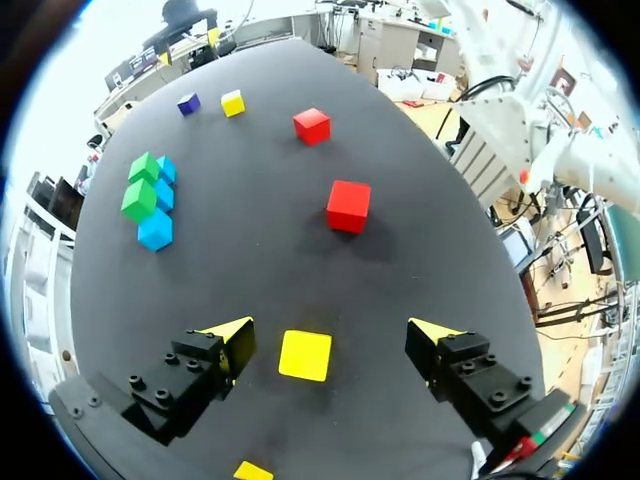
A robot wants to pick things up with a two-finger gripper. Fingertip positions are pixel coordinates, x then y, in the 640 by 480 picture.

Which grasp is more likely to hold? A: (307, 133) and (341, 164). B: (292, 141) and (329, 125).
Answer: B

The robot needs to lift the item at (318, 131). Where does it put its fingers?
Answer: [[289, 131], [333, 139]]

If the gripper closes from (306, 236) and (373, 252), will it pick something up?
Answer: No

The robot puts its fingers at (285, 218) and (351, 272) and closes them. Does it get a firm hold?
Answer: No

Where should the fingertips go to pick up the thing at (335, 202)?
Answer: [[318, 207], [376, 218]]

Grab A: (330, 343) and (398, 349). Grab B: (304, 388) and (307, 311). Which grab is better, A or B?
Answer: B

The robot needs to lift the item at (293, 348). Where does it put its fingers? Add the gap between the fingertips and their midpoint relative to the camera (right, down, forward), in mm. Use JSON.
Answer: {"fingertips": [[273, 346], [343, 354]], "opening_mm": 52, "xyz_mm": [-16, 79, 141]}

